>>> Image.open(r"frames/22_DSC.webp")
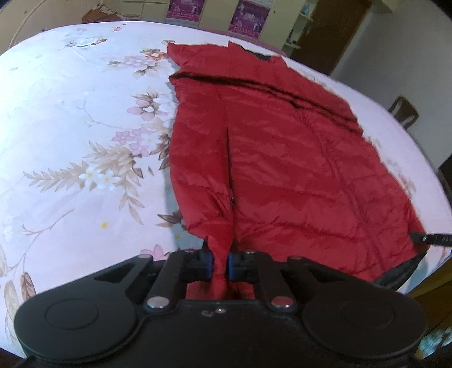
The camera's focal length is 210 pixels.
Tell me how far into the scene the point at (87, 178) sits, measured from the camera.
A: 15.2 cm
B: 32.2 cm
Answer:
A
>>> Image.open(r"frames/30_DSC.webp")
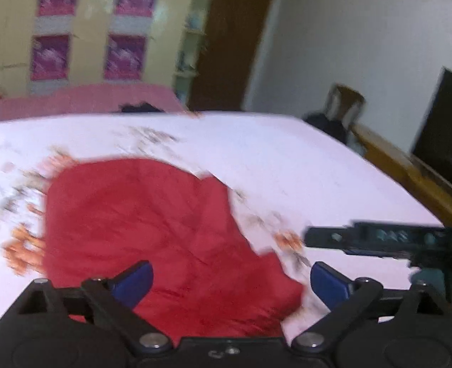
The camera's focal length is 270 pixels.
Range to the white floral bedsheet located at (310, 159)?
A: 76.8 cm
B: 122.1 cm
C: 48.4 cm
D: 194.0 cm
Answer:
A
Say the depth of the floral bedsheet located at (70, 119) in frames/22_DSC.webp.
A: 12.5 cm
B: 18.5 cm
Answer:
B
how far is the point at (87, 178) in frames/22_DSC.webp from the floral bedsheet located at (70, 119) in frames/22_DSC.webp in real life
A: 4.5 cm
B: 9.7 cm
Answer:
B
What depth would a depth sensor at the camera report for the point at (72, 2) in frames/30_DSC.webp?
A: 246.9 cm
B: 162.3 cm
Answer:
B
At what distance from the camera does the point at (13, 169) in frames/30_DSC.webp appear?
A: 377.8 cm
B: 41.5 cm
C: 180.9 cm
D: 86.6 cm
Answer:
B
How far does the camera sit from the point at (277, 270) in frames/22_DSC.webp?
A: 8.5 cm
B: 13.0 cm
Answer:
A
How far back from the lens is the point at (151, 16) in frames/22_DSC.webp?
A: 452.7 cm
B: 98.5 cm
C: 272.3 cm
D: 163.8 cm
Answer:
D
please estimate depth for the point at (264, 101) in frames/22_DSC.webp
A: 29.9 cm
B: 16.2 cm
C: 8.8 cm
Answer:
A
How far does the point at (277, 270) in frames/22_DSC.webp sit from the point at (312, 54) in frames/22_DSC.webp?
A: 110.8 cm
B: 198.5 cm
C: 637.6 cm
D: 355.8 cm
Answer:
D
